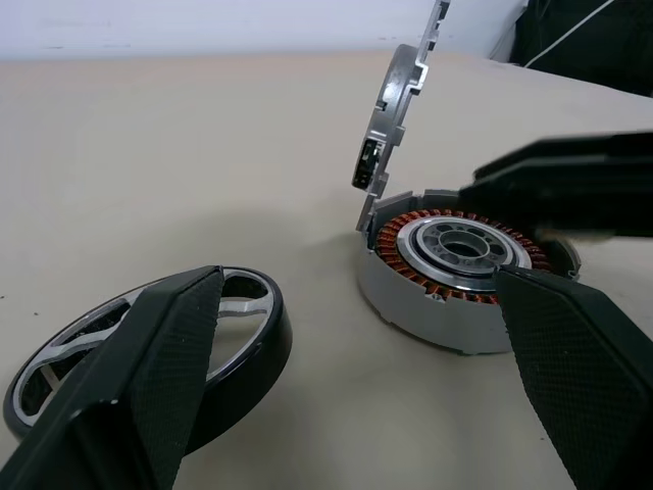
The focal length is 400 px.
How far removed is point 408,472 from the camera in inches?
4.34

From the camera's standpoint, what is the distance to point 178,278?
8.8 cm

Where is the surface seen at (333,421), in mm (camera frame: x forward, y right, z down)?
(122, 2, 53)

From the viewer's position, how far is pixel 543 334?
0.264 ft

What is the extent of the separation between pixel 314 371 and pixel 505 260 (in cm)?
9.0

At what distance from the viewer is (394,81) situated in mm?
132

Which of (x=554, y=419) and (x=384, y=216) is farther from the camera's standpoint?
(x=384, y=216)

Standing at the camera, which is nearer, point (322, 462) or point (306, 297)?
point (322, 462)

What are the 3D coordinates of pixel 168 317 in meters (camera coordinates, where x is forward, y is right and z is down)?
(0.069, -0.027, 0.012)

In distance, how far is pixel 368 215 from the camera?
0.163 m

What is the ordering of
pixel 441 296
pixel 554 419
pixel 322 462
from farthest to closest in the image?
pixel 441 296
pixel 322 462
pixel 554 419

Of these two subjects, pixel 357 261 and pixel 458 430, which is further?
pixel 357 261

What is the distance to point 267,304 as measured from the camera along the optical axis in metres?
0.123

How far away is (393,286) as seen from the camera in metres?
0.151

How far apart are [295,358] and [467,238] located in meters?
0.094

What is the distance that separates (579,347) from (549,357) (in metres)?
0.010

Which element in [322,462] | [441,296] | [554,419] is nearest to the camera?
[554,419]

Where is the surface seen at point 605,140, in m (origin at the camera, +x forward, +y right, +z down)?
(0.140, 0.099, -0.038)

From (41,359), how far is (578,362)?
13.4cm

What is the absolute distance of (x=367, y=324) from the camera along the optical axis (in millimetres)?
162

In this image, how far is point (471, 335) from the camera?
14.2 cm

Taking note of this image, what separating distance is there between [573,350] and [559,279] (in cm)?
1.9

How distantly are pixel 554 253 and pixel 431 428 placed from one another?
99 mm
